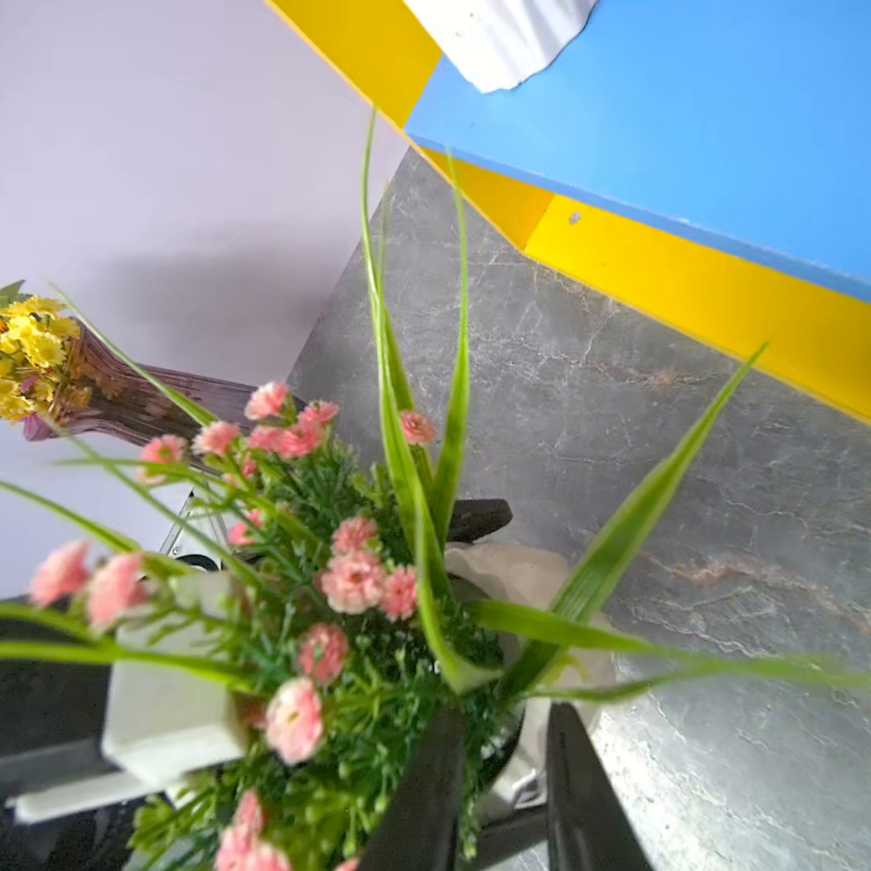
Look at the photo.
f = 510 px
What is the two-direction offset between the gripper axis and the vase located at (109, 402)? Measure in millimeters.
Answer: 311 mm to the left; 65 mm down
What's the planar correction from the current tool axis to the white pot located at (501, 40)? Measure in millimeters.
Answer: 1 mm to the left; 135 mm up
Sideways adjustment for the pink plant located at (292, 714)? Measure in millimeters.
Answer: 34 mm to the left
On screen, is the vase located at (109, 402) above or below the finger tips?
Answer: above
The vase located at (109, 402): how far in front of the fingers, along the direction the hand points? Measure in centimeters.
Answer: 31.2 cm
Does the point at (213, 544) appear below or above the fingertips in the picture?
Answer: above
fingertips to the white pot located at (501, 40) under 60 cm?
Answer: yes
